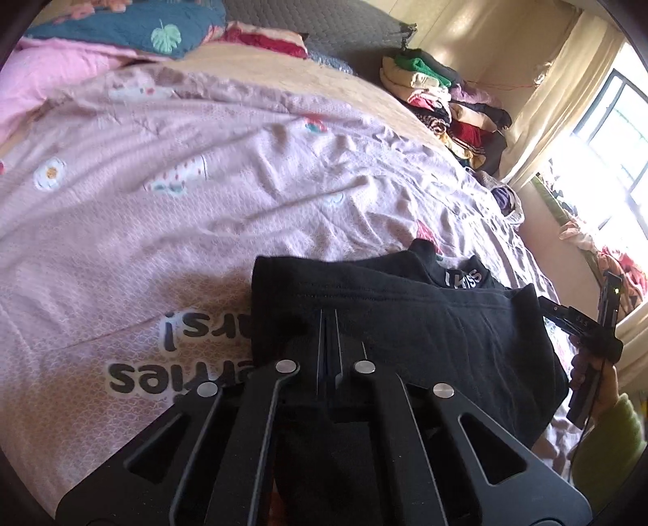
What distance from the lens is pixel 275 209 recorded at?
210 millimetres

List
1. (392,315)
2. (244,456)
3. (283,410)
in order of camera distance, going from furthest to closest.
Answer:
(392,315)
(283,410)
(244,456)

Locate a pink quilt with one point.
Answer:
(60, 68)

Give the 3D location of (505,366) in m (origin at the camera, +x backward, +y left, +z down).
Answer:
(-0.181, -0.180, 0.108)

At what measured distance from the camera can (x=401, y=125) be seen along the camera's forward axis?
77.1 cm

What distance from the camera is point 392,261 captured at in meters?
0.22

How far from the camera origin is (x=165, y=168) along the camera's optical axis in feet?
0.59

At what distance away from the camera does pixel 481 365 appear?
0.547ft

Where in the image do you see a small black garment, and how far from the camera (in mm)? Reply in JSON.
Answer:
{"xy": [405, 324], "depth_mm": 161}

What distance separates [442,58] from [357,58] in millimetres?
966

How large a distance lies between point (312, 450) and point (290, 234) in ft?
0.52

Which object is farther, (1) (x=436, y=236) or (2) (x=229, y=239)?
(1) (x=436, y=236)

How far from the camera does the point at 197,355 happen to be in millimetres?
117

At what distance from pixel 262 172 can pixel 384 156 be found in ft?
0.92

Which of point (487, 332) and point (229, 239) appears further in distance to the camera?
point (487, 332)

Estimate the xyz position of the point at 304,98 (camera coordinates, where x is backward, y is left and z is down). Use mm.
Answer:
(-349, 31, -263)

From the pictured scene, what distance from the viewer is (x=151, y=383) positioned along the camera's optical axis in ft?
0.31

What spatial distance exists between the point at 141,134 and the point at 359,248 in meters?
0.27

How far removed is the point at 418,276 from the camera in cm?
21.6

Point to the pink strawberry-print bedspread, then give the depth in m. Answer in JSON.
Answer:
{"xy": [182, 202], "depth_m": 0.168}
